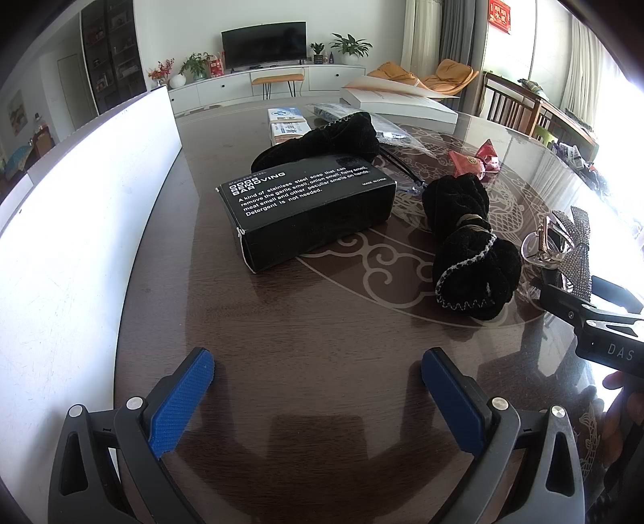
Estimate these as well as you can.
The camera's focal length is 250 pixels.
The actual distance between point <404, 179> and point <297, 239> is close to 14.0cm.
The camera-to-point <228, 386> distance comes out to 10.8cm.
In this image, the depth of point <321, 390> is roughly 10.8cm.
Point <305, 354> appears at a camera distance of 11.9cm.
